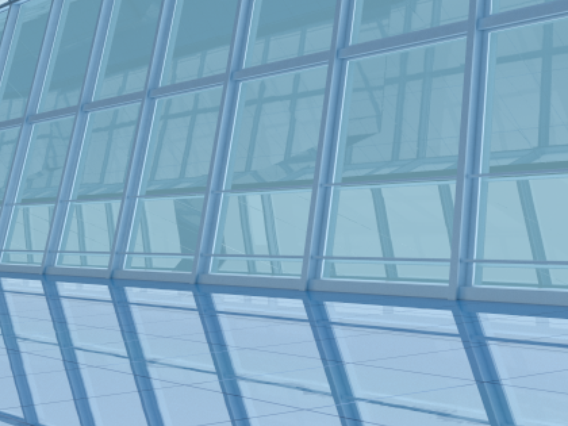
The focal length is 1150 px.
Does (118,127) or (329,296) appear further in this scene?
(118,127)

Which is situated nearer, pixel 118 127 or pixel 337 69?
pixel 337 69

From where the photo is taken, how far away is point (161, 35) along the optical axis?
51.4ft

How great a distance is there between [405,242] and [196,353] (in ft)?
135

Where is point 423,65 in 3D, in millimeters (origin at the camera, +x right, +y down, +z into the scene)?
(5931, -5990, 50076)

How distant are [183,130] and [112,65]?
10.8 ft

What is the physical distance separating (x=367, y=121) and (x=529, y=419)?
42.9 m

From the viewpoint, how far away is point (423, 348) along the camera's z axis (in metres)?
7.24

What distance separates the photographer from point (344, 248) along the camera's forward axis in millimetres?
46061

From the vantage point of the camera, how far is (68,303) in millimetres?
11413

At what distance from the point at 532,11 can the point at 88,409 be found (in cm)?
605

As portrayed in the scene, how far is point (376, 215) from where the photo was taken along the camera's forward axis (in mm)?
47341

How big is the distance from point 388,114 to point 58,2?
3034cm

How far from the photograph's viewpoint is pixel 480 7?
422 inches

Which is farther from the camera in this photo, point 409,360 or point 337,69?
point 337,69

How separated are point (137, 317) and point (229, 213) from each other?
3207 cm

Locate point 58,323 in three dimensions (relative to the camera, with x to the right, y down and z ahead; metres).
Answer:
(-1.73, 0.83, 9.46)

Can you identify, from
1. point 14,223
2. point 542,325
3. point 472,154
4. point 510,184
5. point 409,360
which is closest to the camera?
point 409,360

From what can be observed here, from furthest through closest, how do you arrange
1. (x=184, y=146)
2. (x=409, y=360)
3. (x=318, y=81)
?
(x=318, y=81), (x=184, y=146), (x=409, y=360)

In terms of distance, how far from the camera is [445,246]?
163 ft

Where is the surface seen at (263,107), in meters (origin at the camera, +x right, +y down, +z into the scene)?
(-0.69, -3.68, 43.75)

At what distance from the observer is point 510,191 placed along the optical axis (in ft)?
171

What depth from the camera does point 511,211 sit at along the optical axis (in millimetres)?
52107
